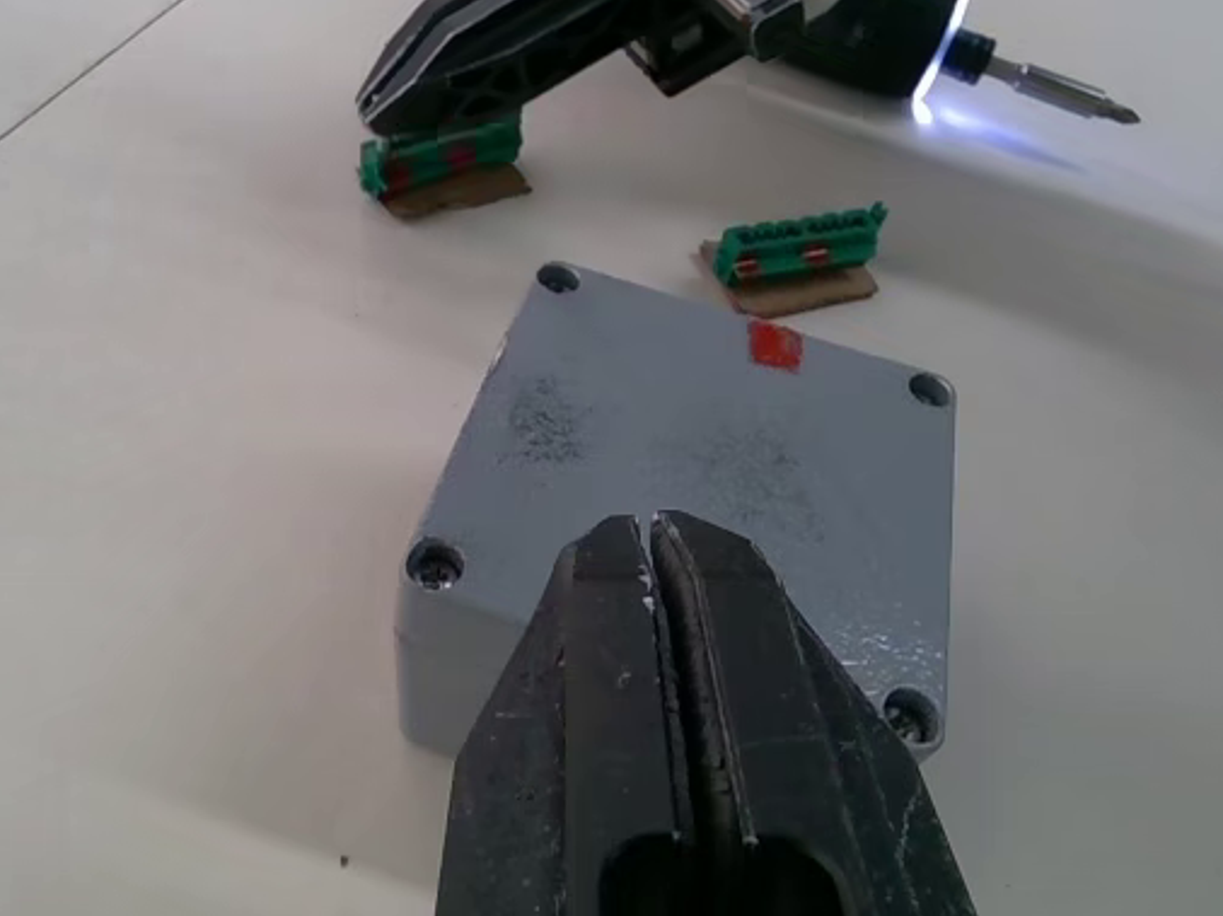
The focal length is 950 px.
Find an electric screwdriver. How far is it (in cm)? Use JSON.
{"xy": [917, 44], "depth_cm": 27.3}
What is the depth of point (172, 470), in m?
0.185
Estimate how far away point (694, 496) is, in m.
0.139
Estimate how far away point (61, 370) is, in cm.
19.9
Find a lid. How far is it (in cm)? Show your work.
Position in the image: (735, 441)
Edge pixels: (425, 506), (952, 526)
Size in the image = √((952 - 425)² + (526 - 506)²) = 527 px
True size ≈ 7.9 cm
Depth = focal length · true size / size in the image = 950 · 7.9 / 527 = 14.2 cm
